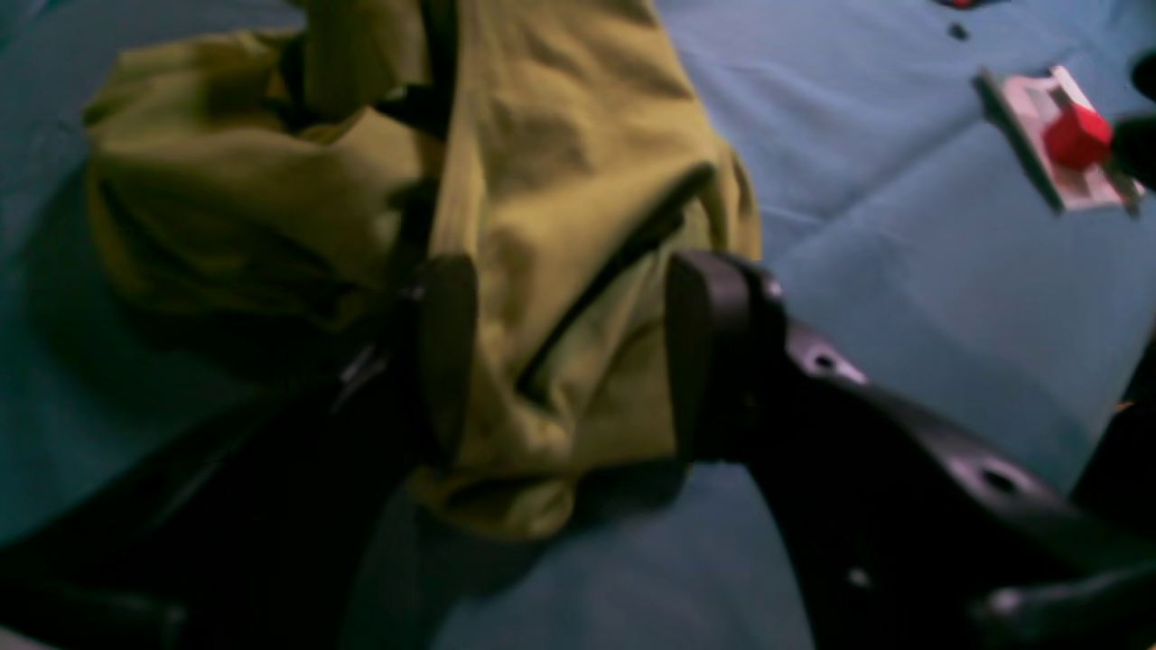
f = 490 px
How wide is the red block at pixel [1070, 139] from the gripper's point of view? Give it in mm. No need to be exact. Best guess: 37 millimeters.
How far is the teal table at pixel [903, 272] away from the red block at pixel [1070, 139]? Give it in mm. No need to be exact. That's roughly 186 millimeters.
